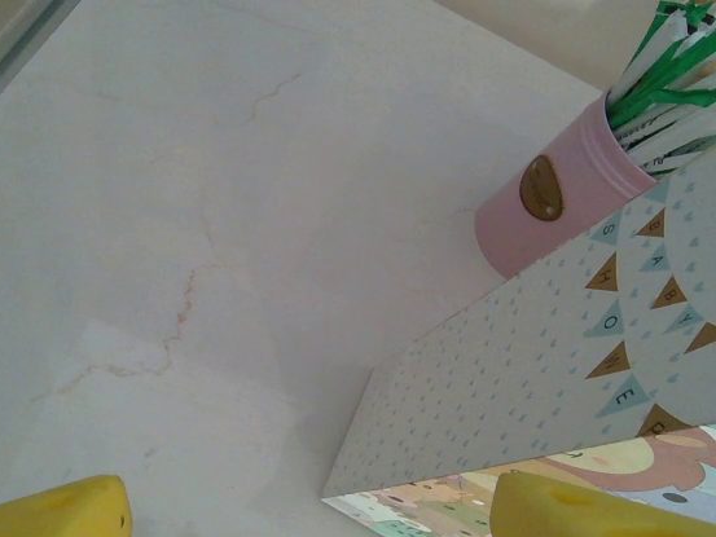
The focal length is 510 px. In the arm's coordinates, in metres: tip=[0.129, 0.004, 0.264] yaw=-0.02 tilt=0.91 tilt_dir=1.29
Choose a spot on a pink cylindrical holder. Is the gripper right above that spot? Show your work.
Pink cylindrical holder: at (581, 177)
Where the gripper would land: (182, 527)
Gap right in the picture ≈ 0.257 m
Gap up in the picture ≈ 0.236 m
Picture right, in the arm's axes = (cos(yaw), sin(yaw)) = (cos(-0.02), sin(-0.02)) = (1.000, -0.020)
Picture up, in the arm's axes = (-sin(yaw), cos(yaw)) = (0.020, 1.000)
Move = gap right × picture right + gap up × picture up = 0.257 × (1.000, -0.020) + 0.236 × (0.020, 1.000) = (0.262, 0.231) m
New position = tip + move = (0.129, 0.004) + (0.262, 0.231) = (0.391, 0.235) m
Distance to move = √(0.262² + 0.231²) = 0.349 m
Lined up (within 0.02 m)? 0.349 ≥ 0.02, so no
